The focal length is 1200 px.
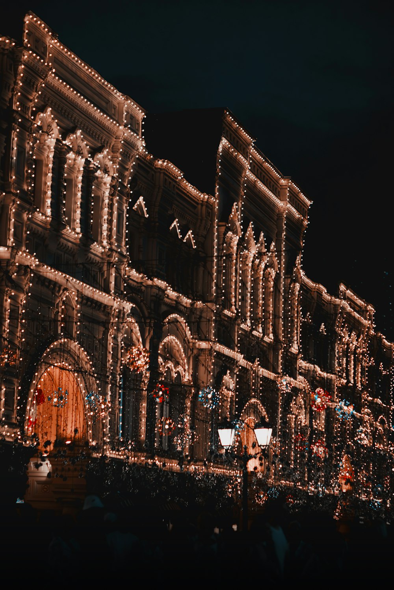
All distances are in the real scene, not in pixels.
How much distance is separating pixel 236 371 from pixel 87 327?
1243 cm

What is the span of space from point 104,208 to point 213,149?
10030 mm

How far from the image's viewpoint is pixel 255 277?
47719 millimetres

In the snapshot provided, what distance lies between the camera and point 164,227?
128ft

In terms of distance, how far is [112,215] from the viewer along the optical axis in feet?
112

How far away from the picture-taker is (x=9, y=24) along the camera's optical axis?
29.3 metres

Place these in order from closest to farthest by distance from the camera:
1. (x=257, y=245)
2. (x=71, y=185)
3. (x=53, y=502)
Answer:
(x=53, y=502), (x=71, y=185), (x=257, y=245)

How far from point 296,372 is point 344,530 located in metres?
23.0

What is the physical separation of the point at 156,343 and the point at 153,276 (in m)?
2.13

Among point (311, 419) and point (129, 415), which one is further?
point (311, 419)

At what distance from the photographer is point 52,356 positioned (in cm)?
3045

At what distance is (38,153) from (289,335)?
76.3 feet

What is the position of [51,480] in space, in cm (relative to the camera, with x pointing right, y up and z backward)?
(-343, -436, -2812)

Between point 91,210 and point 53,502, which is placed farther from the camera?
point 91,210

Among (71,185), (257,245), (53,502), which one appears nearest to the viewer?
(53,502)

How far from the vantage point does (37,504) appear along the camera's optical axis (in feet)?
88.2

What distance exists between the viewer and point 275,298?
49719 mm

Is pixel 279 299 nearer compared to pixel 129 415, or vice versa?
pixel 129 415

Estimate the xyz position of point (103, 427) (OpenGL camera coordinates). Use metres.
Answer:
(-2.55, -3.60, -32.56)

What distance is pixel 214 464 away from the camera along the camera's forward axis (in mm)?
41250

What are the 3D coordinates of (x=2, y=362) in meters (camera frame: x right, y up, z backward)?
(-4.50, -1.56, -27.72)

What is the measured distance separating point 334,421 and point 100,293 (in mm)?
28506

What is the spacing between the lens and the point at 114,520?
16.2m
